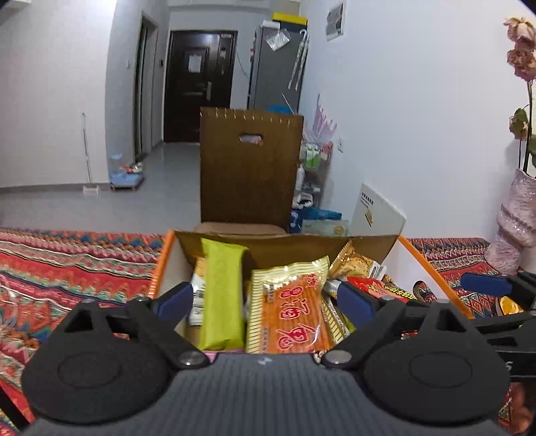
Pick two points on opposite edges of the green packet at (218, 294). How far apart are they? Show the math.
True span ~ 4.0 cm
Opposite edges: (203, 294), (243, 295)
Span in the image = sqrt((243 - 203)**2 + (295 - 294)**2) = 40 px
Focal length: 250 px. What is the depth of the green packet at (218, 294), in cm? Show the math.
Distance = focal length * true span / span in the image = 250 * 4.0 / 40 = 25.0 cm
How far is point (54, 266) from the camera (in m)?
0.275
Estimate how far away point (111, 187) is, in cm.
219.7
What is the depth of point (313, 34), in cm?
198.2
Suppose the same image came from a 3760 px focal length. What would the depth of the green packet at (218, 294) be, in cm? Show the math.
Distance = focal length * true span / span in the image = 3760 * 4.0 / 40 = 376.0 cm
